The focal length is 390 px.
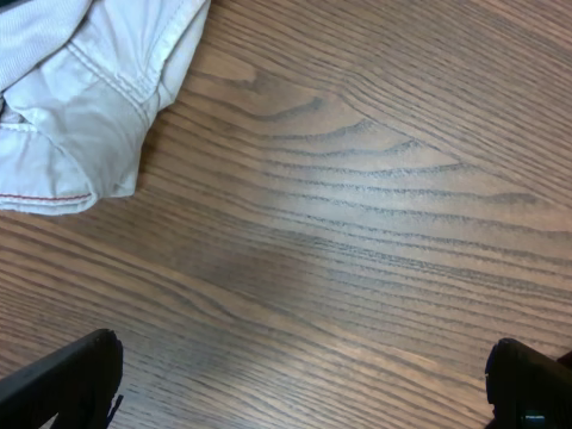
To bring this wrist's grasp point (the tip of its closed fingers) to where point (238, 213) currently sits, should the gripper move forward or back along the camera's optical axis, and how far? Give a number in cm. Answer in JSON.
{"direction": "forward", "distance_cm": 12.7}

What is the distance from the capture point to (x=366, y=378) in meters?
0.231

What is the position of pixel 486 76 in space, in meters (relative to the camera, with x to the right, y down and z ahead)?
(0.121, -0.083, 0.226)

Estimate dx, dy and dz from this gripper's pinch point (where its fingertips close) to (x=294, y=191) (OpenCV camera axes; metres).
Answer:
(0.001, -0.047, 0.128)

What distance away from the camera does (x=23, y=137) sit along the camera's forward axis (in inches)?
6.61

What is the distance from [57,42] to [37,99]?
27 mm

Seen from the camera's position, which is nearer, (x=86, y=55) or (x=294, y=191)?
(x=86, y=55)

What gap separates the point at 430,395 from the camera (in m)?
0.234

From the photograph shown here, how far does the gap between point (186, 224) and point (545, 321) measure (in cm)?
23.0

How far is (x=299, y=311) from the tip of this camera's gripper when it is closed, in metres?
0.134

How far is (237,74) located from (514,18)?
170 mm

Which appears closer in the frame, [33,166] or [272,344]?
[33,166]

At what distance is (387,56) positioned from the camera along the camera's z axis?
222 mm

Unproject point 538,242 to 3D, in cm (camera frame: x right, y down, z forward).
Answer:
(15.8, 1.8, 23.3)

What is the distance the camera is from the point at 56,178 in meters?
0.172

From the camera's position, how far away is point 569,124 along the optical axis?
23.0 cm

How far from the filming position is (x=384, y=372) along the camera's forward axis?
0.231m

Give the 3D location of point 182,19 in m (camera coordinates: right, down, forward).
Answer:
(-0.045, -0.086, 0.172)

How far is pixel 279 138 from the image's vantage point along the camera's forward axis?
22.1 cm

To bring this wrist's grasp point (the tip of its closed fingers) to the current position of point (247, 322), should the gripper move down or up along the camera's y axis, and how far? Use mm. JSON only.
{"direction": "down", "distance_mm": 28}

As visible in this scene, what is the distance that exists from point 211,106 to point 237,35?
0.140 feet

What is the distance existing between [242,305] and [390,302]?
0.088 meters

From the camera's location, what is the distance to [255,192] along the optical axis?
222 mm
